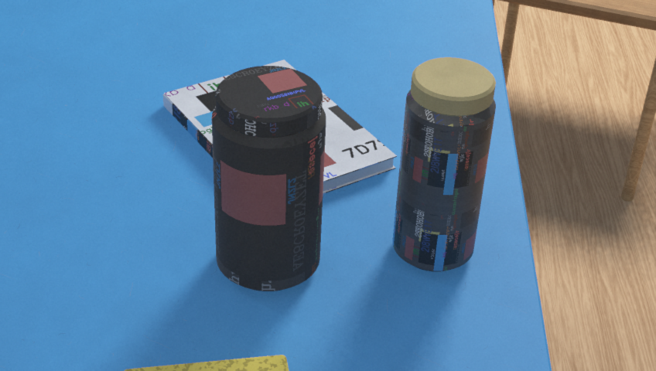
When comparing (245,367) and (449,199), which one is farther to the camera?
(449,199)

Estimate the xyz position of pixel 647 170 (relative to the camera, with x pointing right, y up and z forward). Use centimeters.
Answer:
(75.8, 3.6, 252.0)

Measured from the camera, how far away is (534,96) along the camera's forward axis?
2.78m

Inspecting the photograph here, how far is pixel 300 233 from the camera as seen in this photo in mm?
729

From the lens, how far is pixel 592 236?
7.576ft

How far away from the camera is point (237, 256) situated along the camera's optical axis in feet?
2.42

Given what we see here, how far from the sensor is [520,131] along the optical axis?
8.656ft

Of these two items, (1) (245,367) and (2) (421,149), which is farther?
(2) (421,149)

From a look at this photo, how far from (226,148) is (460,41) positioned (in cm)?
44.7

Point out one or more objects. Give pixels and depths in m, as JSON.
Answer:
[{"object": "jar", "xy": [268, 176], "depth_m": 0.691}]

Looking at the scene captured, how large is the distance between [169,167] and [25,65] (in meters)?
0.22

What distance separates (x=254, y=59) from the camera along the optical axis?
102.5 cm

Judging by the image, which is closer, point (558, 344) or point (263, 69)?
point (263, 69)

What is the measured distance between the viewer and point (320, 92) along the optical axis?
0.70 metres

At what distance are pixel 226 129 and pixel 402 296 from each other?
0.18 meters

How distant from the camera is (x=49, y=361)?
695mm

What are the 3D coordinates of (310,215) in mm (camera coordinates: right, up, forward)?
(-12, -20, 728)

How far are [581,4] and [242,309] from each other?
1.63 meters
